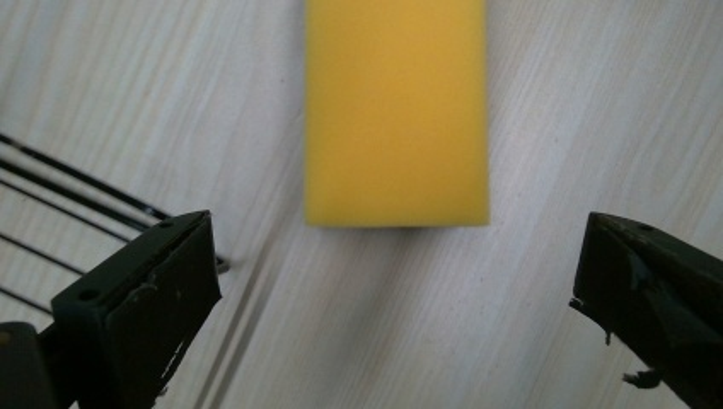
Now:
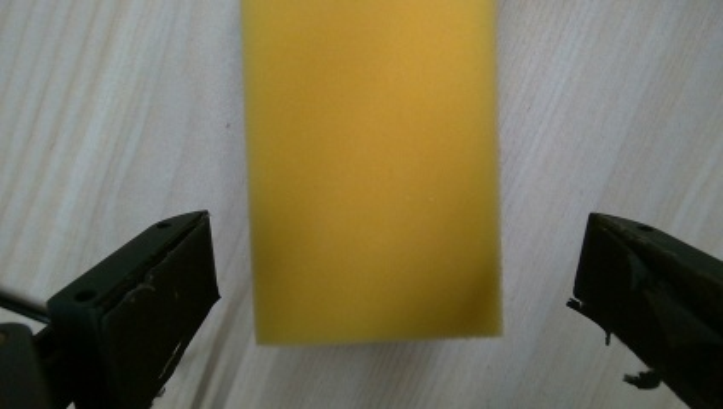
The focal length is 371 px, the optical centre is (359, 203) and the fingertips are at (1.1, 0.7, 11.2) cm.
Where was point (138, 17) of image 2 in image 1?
[220, 0]
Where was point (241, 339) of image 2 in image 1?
[283, 249]
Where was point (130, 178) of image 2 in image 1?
[204, 118]
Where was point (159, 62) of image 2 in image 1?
[233, 32]
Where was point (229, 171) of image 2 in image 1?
[281, 115]
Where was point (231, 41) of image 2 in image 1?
[288, 18]
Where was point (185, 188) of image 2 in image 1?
[246, 127]
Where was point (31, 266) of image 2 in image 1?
[124, 184]
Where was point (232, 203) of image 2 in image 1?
[282, 140]
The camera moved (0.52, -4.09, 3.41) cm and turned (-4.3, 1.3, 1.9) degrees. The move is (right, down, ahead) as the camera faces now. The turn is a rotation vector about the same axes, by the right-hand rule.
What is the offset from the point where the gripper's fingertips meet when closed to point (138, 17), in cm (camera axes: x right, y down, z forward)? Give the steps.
Same point in image 1: (220, 0)
Lens distortion: small
Without the rotation = (220, 0) rotated by (4.3, -1.3, -1.9) degrees = (196, -35)
Parallax in x = 196 - 138 = 58 px
Pixels from centre = 196 - 359 = -163 px
Depth = (focal length * move right - pixels from centre * move ahead) / parallax = (371 * 0.52 - (-163) * 3.41) / 58 = (192.92 - (-555.83)) / 58 = 748.75 / 58 = 12.9 cm
Right of the camera ~ -7.8 cm
Down from the camera ~ -6.6 cm
Offset = (right, down, depth) - fingertips = (-7.8, -6.6, 12.9) - (1.1, 0.7, 11.2) = (-8.9, -7.3, 1.7) cm
Is that point where the fingertips would close? no
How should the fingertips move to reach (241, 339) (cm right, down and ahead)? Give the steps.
Same point in image 1: (283, 249)
Lens distortion: small
Without the rotation = (283, 249) rotated by (4.3, -1.3, -1.9) degrees = (276, 224)
Parallax in y = 224 - 339 = -115 px
Pixels from centre = 224 - 203 = 21 px
Depth = (focal length * move down - pixels from centre * move ahead) / parallax = (371 * (-4.09) - 21 * 3.41) / (-115) = (-1517.39 - 71.61) / (-115) = -1589 / (-115) = 13.8 cm
Right of the camera = (x - centre x) * depth / focal length = (241 - 359) * 13.8 / 371 = -4.4 cm
Down from the camera = (y - centre y) * depth / focal length = (339 - 203) * 13.8 / 371 = 5.1 cm
Offset = (right, down, depth) - fingertips = (-4.4, 5.1, 13.8) - (1.1, 0.7, 11.2) = (-5.5, 4.4, 2.6) cm
Is that point where the fingertips would close? no
